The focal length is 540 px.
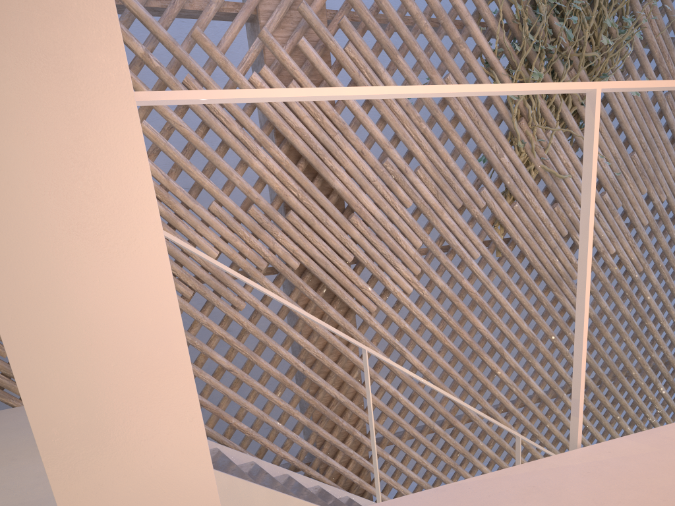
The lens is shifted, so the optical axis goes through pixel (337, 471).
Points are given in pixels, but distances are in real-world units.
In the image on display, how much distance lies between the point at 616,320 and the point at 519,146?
1.03m

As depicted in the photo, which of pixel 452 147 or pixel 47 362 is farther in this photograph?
pixel 452 147

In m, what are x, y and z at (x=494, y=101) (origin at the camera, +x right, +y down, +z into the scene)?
(0.61, -1.44, 2.12)

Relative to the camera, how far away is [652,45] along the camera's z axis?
2391 millimetres

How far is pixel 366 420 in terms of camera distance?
225 centimetres

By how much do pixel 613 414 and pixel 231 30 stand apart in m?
2.49

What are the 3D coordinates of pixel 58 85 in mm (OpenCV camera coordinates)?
(-215, -297, 417)

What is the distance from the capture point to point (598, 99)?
69 cm

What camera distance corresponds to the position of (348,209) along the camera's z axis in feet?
6.66

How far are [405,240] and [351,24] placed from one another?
2.29ft

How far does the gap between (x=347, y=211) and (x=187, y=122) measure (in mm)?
1610

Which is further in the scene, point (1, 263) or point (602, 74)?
point (602, 74)

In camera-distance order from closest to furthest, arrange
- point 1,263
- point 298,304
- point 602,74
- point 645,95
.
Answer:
point 1,263 < point 298,304 < point 602,74 < point 645,95

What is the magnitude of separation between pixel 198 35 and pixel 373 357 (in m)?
2.37

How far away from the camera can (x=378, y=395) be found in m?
2.32

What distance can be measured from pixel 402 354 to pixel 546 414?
3.38ft

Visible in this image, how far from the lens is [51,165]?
1.41 ft

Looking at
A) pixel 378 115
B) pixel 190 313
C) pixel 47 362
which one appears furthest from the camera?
pixel 378 115

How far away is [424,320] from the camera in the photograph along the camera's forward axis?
2246mm

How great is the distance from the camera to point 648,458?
78 centimetres

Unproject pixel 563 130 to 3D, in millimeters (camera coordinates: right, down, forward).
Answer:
(903, -1361, 2169)

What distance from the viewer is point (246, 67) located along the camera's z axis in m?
1.74

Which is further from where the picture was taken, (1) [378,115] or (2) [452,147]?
(2) [452,147]
